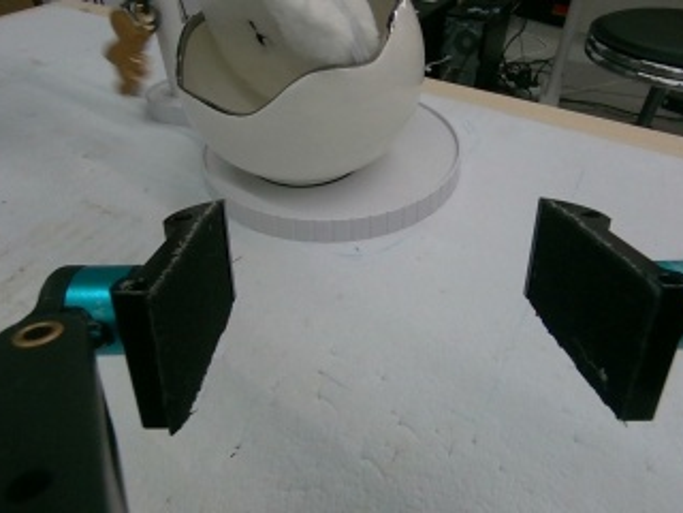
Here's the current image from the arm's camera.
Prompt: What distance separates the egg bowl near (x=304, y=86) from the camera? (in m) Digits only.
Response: 0.198

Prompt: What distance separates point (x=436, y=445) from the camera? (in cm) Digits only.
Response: 17.0

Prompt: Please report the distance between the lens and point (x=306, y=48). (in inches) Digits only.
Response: 7.6

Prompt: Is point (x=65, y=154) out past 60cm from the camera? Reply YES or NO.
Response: NO

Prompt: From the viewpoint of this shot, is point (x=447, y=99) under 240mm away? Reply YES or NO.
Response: NO

